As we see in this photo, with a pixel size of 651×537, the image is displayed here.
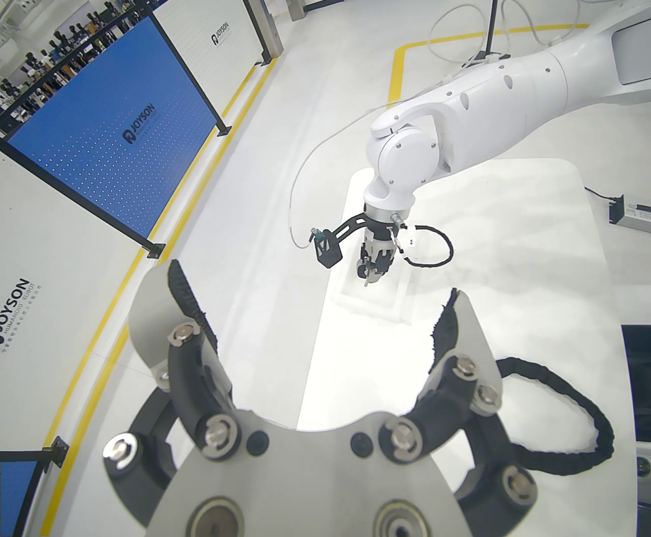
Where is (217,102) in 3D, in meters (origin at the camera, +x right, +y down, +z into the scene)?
(-0.990, -1.805, 2.500)

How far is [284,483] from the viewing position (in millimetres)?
54

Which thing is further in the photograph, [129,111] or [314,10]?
[314,10]

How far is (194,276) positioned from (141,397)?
793mm

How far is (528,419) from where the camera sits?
0.397 meters

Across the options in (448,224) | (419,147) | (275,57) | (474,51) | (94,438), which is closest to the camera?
(419,147)

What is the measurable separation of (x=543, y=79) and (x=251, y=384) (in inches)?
53.72

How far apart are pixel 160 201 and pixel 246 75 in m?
2.062

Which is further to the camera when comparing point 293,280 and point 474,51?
point 474,51

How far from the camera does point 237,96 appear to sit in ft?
9.439

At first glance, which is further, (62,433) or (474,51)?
(474,51)

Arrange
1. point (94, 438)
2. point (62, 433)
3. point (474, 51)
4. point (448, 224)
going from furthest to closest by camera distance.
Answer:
point (474, 51) > point (62, 433) > point (94, 438) > point (448, 224)

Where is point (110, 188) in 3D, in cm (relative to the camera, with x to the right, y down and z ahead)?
(-139.7, -58.8, 162.3)

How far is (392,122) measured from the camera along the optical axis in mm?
295

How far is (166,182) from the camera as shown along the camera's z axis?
80.35 inches

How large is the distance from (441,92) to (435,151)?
0.218ft

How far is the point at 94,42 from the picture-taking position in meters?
1.440

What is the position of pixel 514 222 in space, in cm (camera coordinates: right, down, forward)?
(48.5, -11.9, 56.0)

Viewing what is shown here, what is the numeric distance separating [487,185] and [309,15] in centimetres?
490.2

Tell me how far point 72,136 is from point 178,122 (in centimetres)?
89.6

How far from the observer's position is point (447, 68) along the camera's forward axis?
191.7cm

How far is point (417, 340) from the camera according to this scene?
1.691 feet

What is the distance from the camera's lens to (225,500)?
0.051 m
